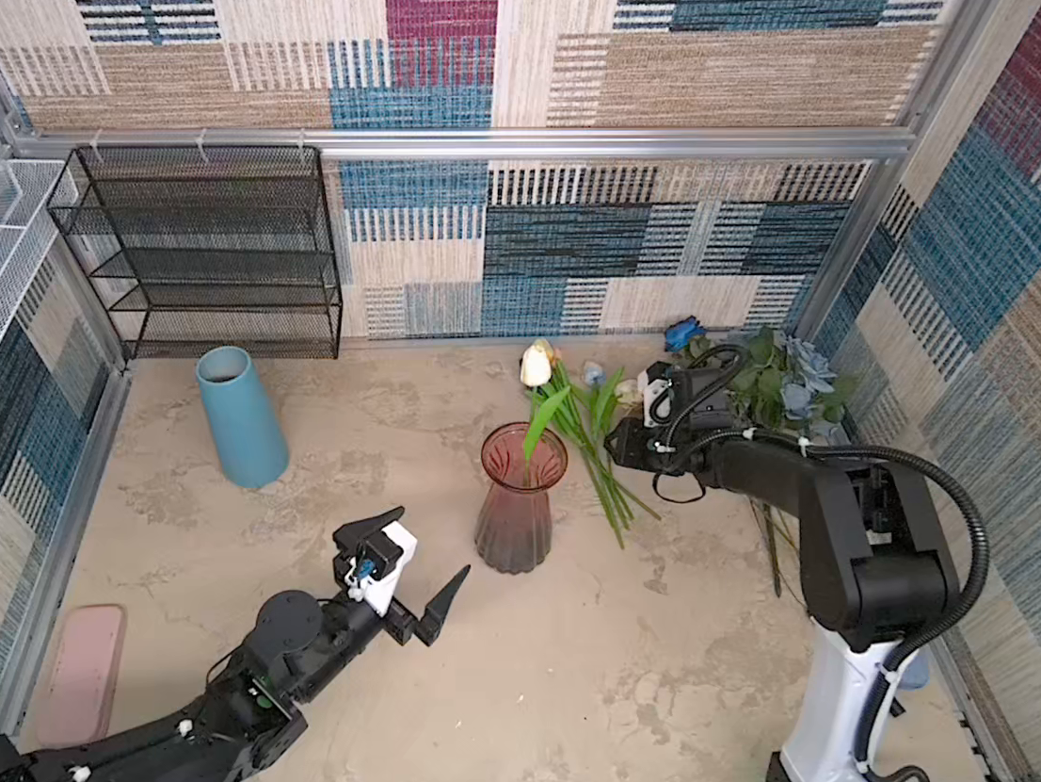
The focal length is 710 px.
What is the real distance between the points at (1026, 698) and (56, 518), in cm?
128.2
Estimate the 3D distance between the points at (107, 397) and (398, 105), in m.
0.70
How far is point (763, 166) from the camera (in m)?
1.05
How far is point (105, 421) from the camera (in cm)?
119.1
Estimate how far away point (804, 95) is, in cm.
96.0
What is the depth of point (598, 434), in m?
1.08
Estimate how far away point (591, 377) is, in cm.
117.0
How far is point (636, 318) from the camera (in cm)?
127.6
